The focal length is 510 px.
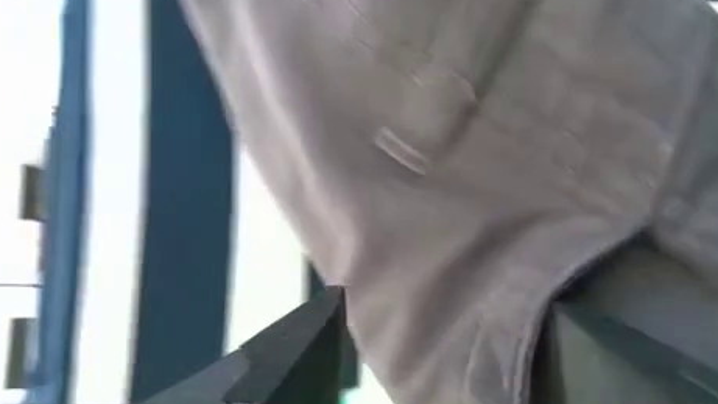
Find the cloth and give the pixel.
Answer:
(502, 173)

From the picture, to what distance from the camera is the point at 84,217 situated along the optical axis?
0.953 feet

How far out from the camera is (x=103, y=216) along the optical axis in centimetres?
29.7

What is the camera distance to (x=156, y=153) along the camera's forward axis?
32.3 cm

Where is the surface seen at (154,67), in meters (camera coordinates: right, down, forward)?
(-0.131, -0.086, 0.332)

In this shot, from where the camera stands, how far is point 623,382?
0.225 ft

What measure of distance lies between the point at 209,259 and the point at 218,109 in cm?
10.4

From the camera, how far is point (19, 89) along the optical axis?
12.074ft

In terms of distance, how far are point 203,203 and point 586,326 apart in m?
0.298

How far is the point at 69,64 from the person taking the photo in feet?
0.976

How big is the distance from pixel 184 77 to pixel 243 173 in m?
0.075

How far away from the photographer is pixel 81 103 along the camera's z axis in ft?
0.972

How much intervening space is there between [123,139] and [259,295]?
0.140m

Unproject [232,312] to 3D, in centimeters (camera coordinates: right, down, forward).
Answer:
(-8.8, 7.8, 35.5)

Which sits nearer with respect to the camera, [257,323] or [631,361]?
[631,361]

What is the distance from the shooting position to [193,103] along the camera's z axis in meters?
0.345

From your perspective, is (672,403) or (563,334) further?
(563,334)

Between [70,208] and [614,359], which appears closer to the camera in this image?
[614,359]
